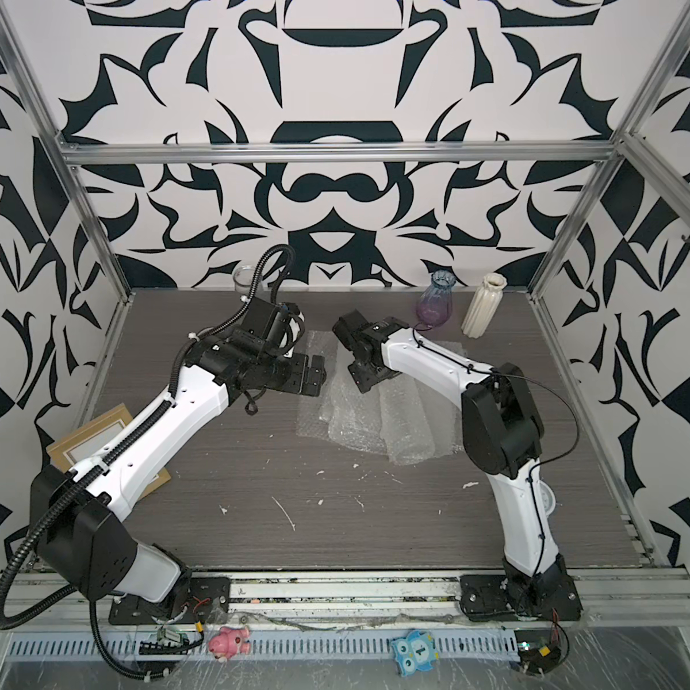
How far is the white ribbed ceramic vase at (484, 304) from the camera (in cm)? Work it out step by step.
Real span ~ 17.5 cm
Endpoints: (471, 337), (498, 272)
Span in the image = sqrt((498 - 471)**2 + (337 - 272)**2) = 70 px
Focal length ~ 440 px
Distance = focal length * real span / span in the image = 440 * 17.5 / 70 = 110.0 cm
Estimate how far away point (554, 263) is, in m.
1.169
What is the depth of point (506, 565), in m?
0.684
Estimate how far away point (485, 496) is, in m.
0.873
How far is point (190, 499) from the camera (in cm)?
87.0
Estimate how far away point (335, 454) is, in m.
0.928
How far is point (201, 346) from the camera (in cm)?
56.2
